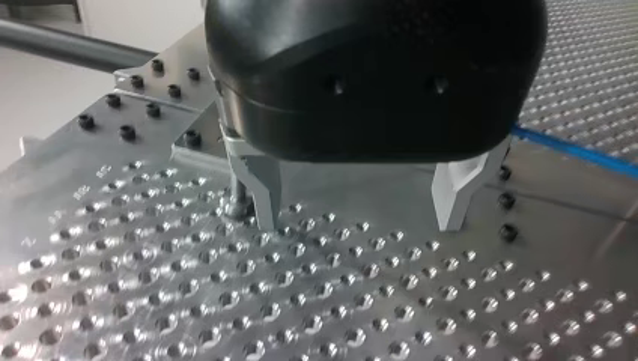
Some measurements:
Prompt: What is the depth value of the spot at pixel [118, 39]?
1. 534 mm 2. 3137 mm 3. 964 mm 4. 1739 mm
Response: 4.

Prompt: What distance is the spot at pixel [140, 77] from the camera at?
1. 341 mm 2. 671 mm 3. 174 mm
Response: 1.

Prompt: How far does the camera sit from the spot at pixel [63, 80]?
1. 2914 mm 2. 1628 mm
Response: 2.

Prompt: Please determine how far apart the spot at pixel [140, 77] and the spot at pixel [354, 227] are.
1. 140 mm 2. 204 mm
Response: 2.

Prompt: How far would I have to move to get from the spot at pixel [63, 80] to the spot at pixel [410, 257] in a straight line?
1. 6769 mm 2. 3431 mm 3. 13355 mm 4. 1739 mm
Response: 4.

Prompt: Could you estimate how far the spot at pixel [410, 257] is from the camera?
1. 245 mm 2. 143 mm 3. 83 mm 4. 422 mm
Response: 1.

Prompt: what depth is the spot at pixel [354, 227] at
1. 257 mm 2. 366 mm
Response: 1.

